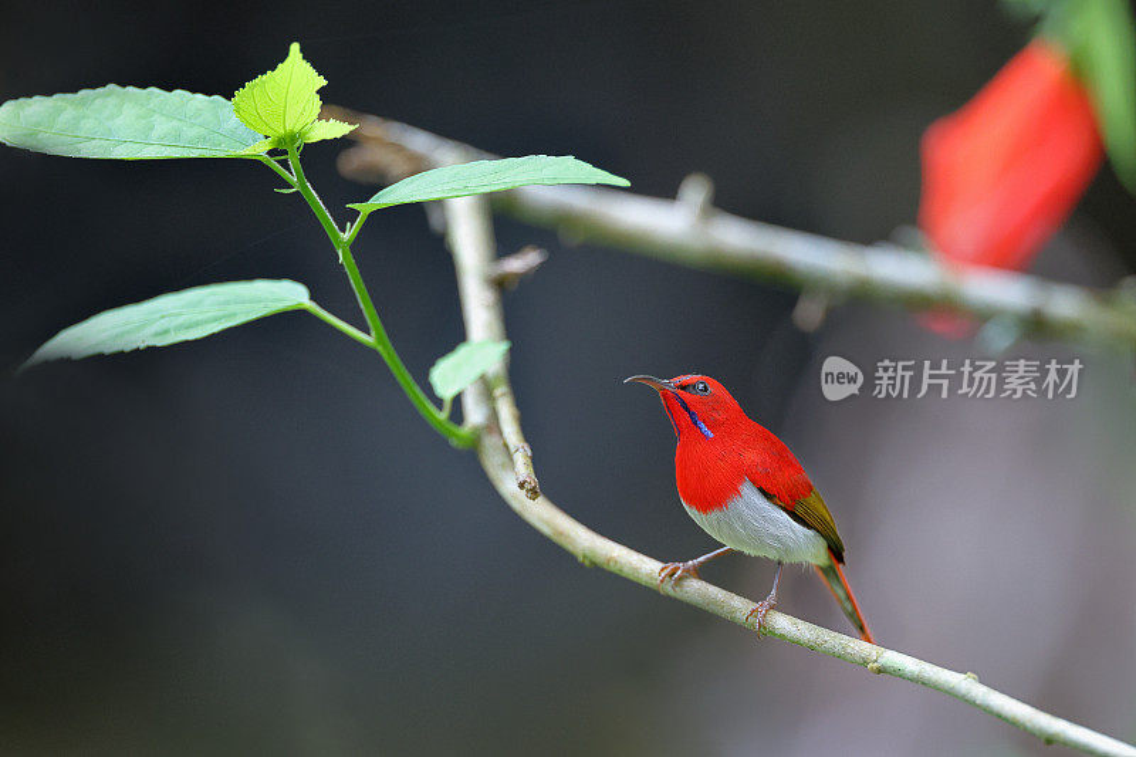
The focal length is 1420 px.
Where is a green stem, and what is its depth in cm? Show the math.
Position in the image: (369, 310)
Opposite edges: (270, 159), (460, 446)
Size in pixels = sqrt((460 - 270)**2 + (446 - 159)**2) = 344 px
True size ~ 10.3 cm
Distance = focal length * true size / size in pixels = 1420 * 10.3 / 344 = 42.5 cm
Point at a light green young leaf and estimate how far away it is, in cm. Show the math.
Position in the image: (173, 318)
Opposite edges: (20, 367), (304, 287)
Size in pixels = sqrt((304 - 20)**2 + (367 - 287)**2) = 295 px
True size ~ 8.4 cm
Distance = focal length * true size / size in pixels = 1420 * 8.4 / 295 = 40.4 cm
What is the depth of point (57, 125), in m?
0.364
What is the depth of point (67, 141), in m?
0.362
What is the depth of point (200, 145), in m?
0.366
